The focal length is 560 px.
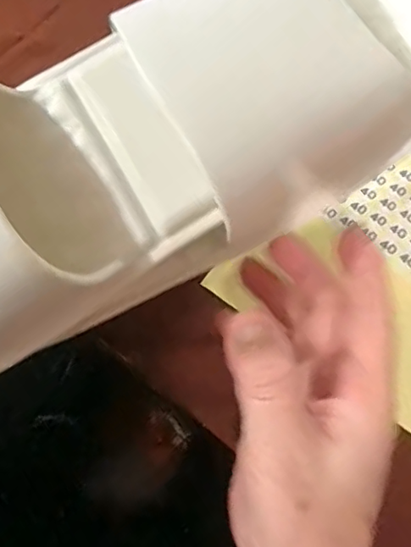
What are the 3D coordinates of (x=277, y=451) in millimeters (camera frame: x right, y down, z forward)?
(25, 63, 214)

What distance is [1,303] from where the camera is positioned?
0.205m

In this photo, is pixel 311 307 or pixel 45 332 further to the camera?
pixel 311 307

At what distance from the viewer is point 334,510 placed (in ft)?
0.699

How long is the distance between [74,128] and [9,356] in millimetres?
100

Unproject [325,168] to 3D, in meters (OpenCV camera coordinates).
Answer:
(0.047, -0.042, 0.225)

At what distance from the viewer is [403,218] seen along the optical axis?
0.373m

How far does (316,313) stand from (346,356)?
0.031 meters

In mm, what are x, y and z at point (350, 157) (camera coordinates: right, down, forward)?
(56, -46, 223)

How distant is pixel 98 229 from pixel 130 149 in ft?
0.117

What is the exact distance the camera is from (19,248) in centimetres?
19.5

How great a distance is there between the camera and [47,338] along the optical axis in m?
0.230

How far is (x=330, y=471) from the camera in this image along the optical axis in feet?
0.700

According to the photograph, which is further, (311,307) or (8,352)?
(311,307)

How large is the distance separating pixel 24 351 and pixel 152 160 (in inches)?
3.80

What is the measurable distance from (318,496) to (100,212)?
13.3 cm

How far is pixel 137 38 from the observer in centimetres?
22.4

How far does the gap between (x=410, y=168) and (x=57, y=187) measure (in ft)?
0.849

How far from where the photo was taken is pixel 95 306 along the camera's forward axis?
0.757 feet

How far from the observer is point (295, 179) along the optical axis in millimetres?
225
